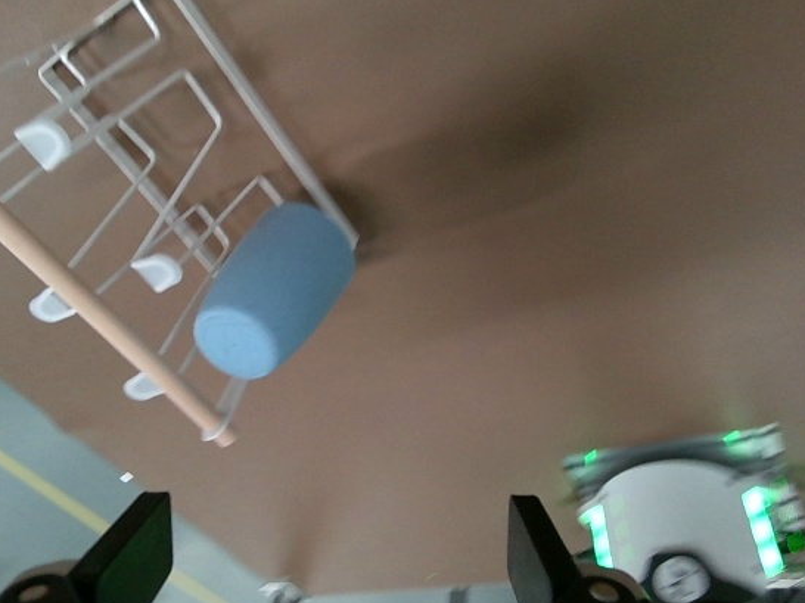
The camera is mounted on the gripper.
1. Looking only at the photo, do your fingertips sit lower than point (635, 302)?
Yes.
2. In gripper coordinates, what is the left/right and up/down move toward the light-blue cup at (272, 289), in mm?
The in-plane displacement from the gripper axis to the light-blue cup at (272, 289) amounts to 50 mm left and 47 mm up.
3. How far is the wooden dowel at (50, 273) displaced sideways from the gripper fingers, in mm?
The off-center distance of the wooden dowel at (50, 273) from the gripper centerline is 157 mm left.
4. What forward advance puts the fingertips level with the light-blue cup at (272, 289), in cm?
The approach-axis offset between the TCP and the light-blue cup at (272, 289) is 16.2 cm.
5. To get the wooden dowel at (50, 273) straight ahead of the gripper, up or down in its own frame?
To aim directly at the wooden dowel at (50, 273), the end effector must shift, in its own frame, up.
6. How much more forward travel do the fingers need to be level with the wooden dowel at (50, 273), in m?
In the gripper's forward direction, the gap from the tips to the wooden dowel at (50, 273) measures 0.131 m.
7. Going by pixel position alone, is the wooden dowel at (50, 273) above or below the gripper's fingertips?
The wooden dowel at (50, 273) appears above the gripper's fingertips in the image.
